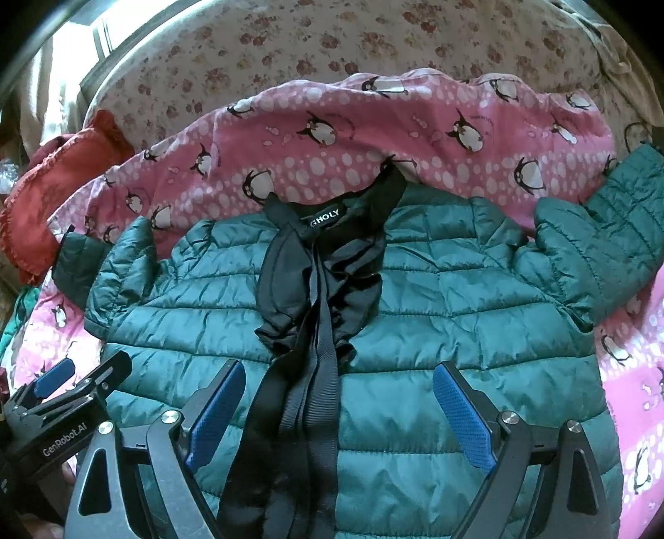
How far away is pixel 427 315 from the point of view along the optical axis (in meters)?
0.180

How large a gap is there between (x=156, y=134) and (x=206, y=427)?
523 millimetres

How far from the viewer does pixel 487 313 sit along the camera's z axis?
0.540 feet

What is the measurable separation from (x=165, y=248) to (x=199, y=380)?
0.320 m

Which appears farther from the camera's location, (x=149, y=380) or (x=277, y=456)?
(x=149, y=380)

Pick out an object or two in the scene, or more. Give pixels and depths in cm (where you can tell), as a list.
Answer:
- green quilted puffer jacket (415, 299): 19.1 cm
- pink penguin-print blanket (332, 137): 27.8 cm
- floral-print sofa (332, 42)

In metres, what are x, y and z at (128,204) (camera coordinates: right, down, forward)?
(-0.394, -0.171, 0.352)

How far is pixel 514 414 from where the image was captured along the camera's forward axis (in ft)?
0.216

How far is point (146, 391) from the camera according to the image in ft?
0.507

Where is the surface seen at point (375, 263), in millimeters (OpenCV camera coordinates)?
(36, -26, 219)

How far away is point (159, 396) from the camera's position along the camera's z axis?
5.95 inches

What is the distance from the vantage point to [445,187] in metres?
0.280

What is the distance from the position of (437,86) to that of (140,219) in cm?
42.5

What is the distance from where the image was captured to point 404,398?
0.130 m

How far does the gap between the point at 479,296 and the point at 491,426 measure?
5.38 inches

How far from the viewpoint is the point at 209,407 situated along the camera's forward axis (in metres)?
0.076

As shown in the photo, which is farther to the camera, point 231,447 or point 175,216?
point 175,216

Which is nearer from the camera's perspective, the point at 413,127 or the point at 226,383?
the point at 226,383
